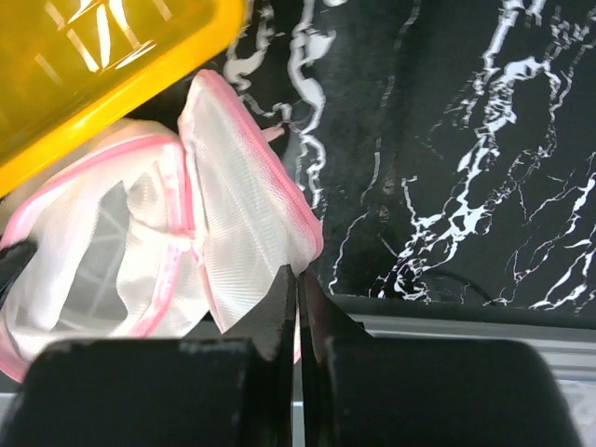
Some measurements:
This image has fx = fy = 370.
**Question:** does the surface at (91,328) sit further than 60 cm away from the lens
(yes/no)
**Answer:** No

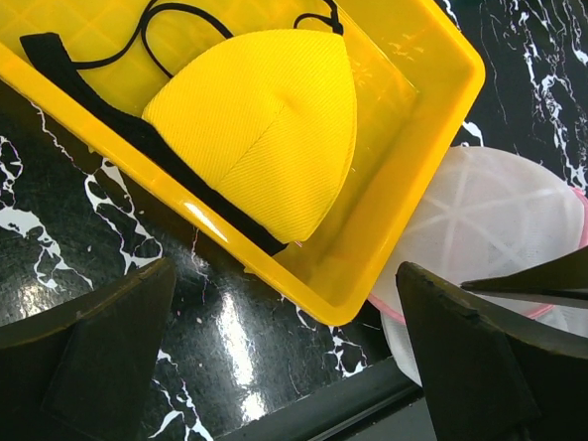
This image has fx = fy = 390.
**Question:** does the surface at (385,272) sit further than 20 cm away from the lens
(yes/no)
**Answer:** Yes

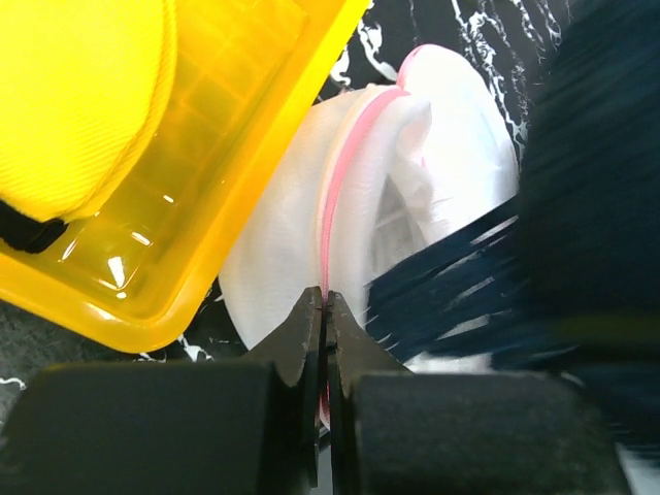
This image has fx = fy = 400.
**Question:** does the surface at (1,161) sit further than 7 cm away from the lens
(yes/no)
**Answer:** Yes

